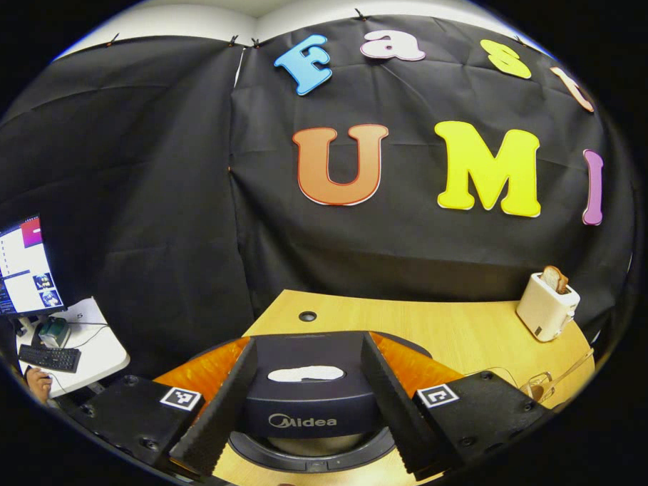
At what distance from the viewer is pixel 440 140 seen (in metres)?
0.50

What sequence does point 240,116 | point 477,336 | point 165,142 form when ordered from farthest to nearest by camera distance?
point 240,116
point 165,142
point 477,336

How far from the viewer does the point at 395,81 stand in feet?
1.62

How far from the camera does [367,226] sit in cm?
65.5

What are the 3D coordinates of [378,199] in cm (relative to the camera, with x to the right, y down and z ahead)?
(15.7, -14.3, 63.1)

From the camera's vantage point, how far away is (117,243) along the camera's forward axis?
1.699ft

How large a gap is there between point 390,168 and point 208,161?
62.0 centimetres

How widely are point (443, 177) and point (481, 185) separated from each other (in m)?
0.11

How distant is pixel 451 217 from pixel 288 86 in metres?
0.74

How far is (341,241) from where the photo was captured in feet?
2.25

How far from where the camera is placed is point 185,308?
2.406 ft

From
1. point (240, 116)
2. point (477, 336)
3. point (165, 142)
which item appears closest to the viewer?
point (477, 336)

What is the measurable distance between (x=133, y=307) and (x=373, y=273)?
0.87m

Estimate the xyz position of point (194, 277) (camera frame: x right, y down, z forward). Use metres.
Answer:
(-0.483, 0.147, 0.743)

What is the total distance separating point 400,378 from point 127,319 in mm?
934

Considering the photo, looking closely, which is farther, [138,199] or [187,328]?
[187,328]

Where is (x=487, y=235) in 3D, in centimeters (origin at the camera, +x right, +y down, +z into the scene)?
(45.6, -2.5, 51.7)

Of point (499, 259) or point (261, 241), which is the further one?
point (261, 241)

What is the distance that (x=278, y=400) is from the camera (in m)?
0.09

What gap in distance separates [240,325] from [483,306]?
97.0 centimetres

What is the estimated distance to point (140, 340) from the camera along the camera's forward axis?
0.60m

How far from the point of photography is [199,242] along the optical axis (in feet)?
2.43

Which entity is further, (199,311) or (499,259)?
(199,311)
